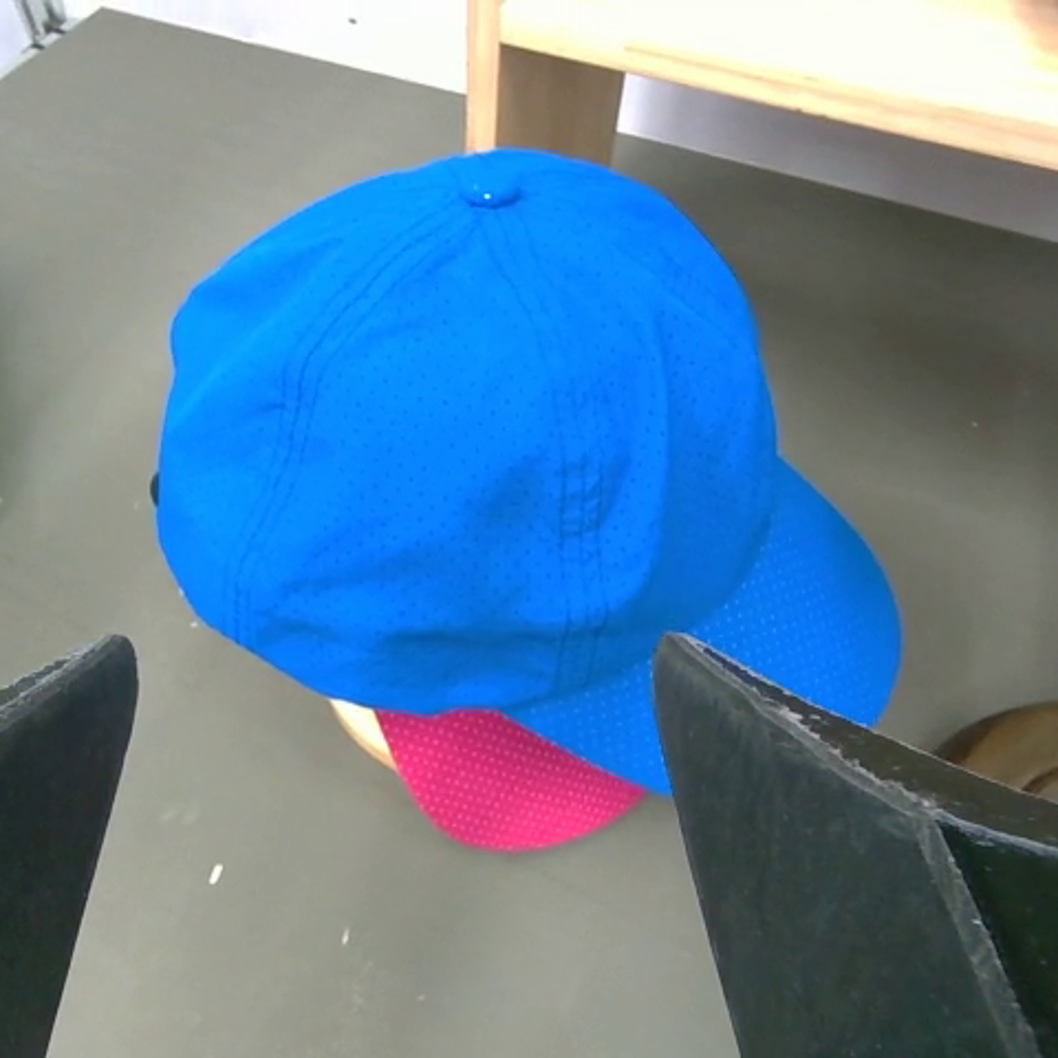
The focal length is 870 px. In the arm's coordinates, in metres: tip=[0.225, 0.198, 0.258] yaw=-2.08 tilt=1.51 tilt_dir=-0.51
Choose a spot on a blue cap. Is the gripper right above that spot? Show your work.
Blue cap: at (481, 419)
Going straight down, the gripper lands at: (431, 947)
Offset right in the picture ~ 0.019 m
Offset up in the picture ~ 0.075 m
Picture right, in the arm's axes = (cos(yaw), sin(yaw)) = (cos(-2.08), sin(-2.08)) = (-0.487, -0.873)
Picture up, in the arm's axes = (-sin(yaw), cos(yaw)) = (0.873, -0.487)
Move = offset right * picture right + offset up * picture up = 0.019 * (-0.487, -0.873) + 0.075 * (0.873, -0.487) = (0.056, -0.053) m
Target = tip + move = (0.225, 0.198) + (0.056, -0.053) = (0.281, 0.145) m
Length of the move = sqrt(0.056**2 + (-0.053)**2) = 0.077 m
Lined up (within 0.02 m)? 0.077 >= 0.02, so no
